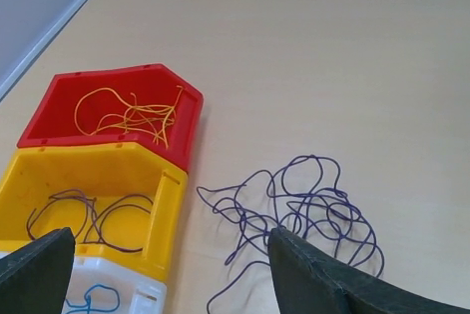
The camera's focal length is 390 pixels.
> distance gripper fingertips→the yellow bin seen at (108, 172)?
Around 264 mm
